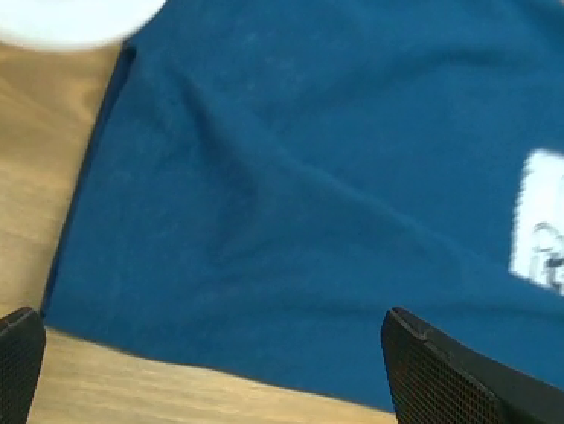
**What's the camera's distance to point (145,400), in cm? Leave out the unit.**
24.4

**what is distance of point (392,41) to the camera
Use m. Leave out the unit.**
0.338

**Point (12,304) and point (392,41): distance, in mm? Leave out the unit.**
239

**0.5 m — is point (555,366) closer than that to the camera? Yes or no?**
yes

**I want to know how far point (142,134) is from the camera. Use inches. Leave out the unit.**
9.9

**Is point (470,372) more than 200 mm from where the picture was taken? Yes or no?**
no

